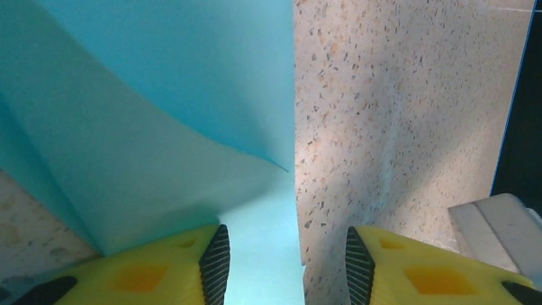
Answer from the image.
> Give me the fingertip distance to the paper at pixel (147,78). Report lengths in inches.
2.2 inches
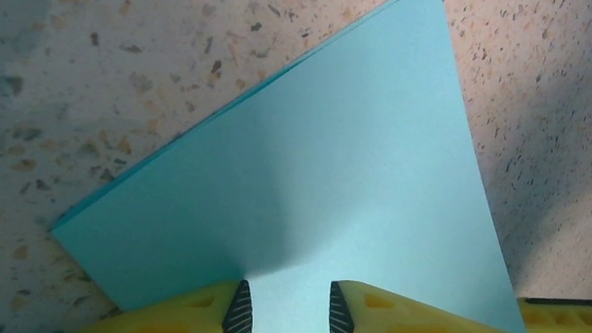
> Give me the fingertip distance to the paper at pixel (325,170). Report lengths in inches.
1.2 inches
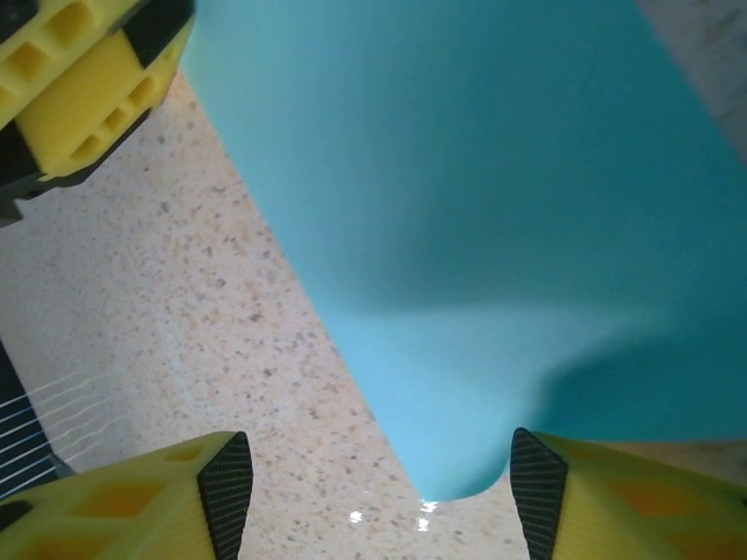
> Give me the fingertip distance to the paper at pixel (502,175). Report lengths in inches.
2.4 inches
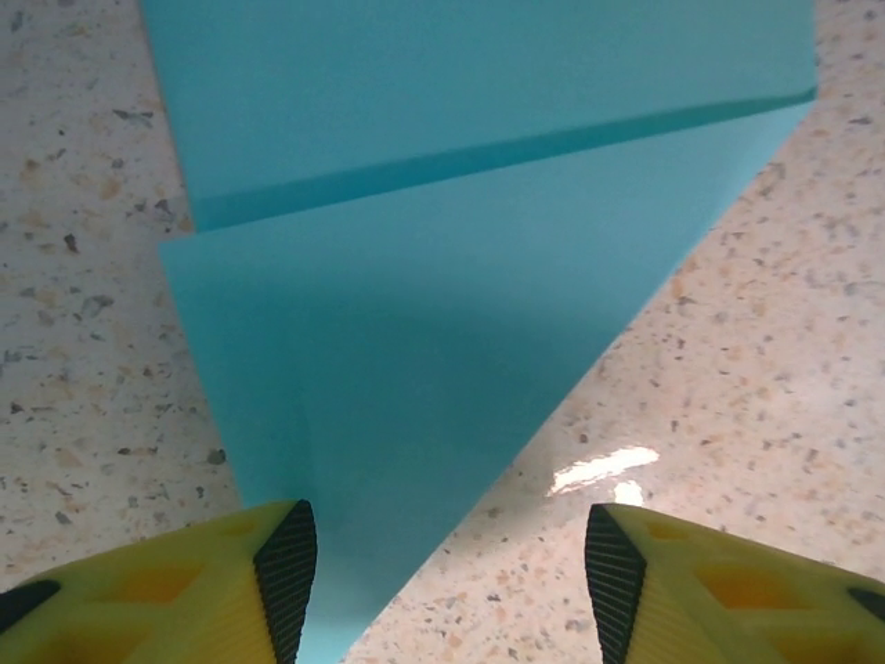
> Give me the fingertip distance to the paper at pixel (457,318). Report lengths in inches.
1.6 inches
